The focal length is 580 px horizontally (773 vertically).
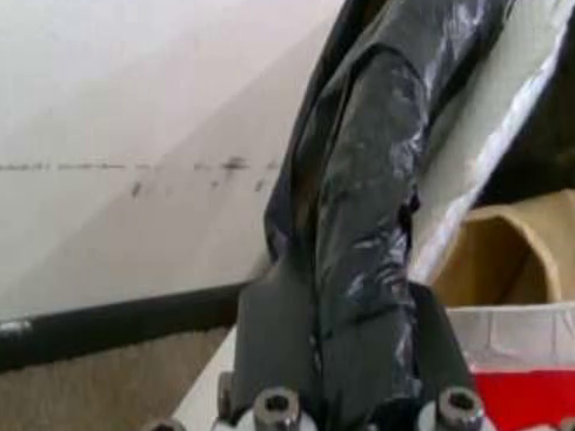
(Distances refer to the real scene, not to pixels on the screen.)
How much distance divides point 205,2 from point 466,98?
9.23 inches

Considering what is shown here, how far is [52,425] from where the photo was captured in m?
0.473

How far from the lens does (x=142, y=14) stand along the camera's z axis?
1.042 ft

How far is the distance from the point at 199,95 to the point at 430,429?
1.036ft

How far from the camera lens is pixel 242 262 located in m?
0.563

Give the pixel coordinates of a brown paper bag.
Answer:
(562, 244)

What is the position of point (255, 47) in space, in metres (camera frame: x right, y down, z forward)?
(-0.021, -0.081, 0.377)

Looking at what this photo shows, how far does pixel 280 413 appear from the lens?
0.295 feet

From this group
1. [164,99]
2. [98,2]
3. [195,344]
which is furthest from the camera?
[195,344]

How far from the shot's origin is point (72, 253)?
423mm

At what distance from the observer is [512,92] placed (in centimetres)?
12.5

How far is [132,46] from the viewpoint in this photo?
0.328 m

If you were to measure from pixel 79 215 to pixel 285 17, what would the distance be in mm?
175

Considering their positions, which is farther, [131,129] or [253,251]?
[253,251]

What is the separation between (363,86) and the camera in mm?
116

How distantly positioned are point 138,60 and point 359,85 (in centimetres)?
24.7

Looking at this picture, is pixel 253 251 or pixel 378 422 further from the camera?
pixel 253 251

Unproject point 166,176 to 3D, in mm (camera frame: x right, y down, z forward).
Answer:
(-89, -21, 419)
